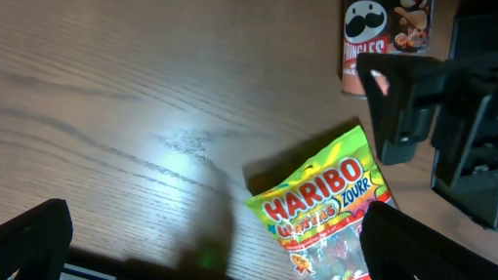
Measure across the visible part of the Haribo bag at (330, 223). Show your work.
True span ≈ 12.5 cm
Opposite edges: (289, 252), (386, 185)
Span in the image = √((386 - 289)² + (252 - 185)²) = 118 px
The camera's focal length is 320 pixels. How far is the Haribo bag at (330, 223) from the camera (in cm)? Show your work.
Depth = focal length · true span / span in the image = 320 · 12.5 / 118 = 33.9 cm
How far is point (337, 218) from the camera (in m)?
0.326
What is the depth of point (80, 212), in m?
0.372
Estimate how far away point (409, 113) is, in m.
0.162
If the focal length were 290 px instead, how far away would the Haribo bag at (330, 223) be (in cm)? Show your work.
Depth = focal length · true span / span in the image = 290 · 12.5 / 118 = 30.7 cm
